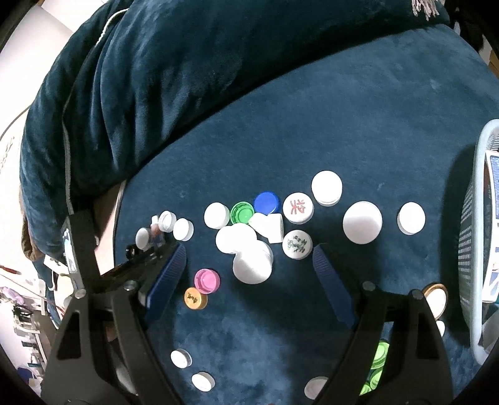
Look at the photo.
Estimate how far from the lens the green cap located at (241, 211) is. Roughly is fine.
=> It's roughly 20cm from the lens.
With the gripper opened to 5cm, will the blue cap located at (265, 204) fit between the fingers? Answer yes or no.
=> Yes
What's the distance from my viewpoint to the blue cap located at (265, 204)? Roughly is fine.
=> It's 19cm away.
